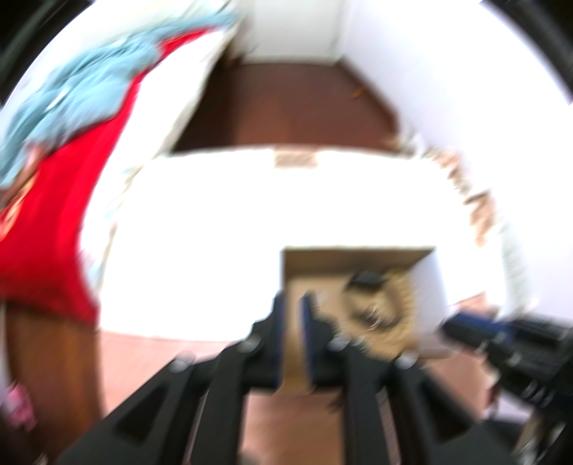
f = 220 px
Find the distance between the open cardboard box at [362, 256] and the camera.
215mm
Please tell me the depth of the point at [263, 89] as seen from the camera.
1269mm
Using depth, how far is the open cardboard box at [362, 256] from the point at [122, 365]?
318mm
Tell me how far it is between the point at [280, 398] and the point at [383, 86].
1760mm
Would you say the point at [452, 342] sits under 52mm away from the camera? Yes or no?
no
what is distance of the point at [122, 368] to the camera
182mm
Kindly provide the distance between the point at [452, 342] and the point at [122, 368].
346mm
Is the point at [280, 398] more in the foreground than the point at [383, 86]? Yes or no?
yes
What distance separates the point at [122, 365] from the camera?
183mm
